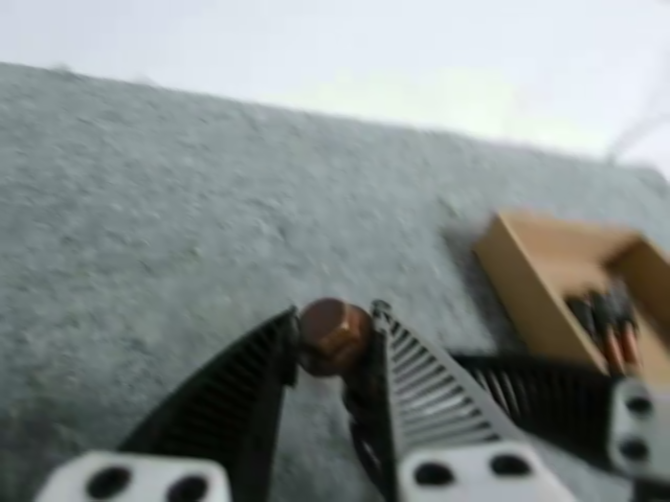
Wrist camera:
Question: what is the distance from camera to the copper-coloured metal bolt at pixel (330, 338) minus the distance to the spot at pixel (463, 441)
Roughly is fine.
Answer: With the spot at pixel (463, 441) set to zero depth, the copper-coloured metal bolt at pixel (330, 338) sits at 4cm.

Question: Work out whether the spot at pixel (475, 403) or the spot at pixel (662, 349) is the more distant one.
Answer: When the spot at pixel (475, 403) and the spot at pixel (662, 349) are compared by camera distance, the farther is the spot at pixel (662, 349).

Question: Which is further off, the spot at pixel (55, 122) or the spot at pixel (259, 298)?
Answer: Out of the spot at pixel (55, 122) and the spot at pixel (259, 298), the one further from the camera is the spot at pixel (55, 122).

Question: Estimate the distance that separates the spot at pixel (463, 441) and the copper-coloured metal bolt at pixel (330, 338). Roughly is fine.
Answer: The copper-coloured metal bolt at pixel (330, 338) lies at a distance from the spot at pixel (463, 441) of about 5cm.

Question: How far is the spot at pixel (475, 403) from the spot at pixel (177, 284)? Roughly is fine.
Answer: distance from the spot at pixel (475, 403) to the spot at pixel (177, 284) is roughly 20cm

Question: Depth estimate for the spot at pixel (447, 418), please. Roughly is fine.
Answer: The estimated depth of the spot at pixel (447, 418) from the camera is 9cm.

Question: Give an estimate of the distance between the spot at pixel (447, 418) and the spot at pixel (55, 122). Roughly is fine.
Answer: The actual distance between the spot at pixel (447, 418) and the spot at pixel (55, 122) is close to 34cm.

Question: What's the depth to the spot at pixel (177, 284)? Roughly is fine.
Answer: The distance between the camera and the spot at pixel (177, 284) comes out to 26cm.

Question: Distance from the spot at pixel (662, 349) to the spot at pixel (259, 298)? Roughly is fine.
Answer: The spot at pixel (259, 298) and the spot at pixel (662, 349) sit about 30cm from each other.

